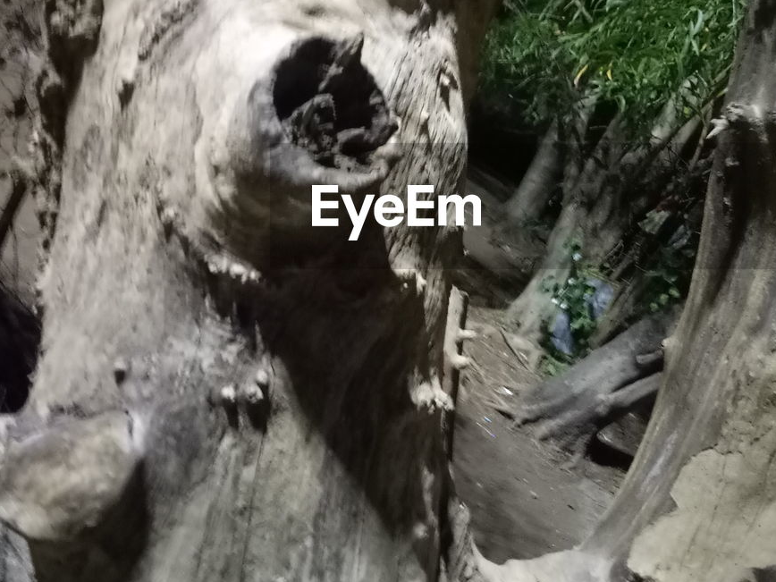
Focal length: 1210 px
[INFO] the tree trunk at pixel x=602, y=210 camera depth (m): 3.3
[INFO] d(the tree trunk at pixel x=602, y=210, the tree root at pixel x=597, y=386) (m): 0.5
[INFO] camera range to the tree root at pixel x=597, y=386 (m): 3.1
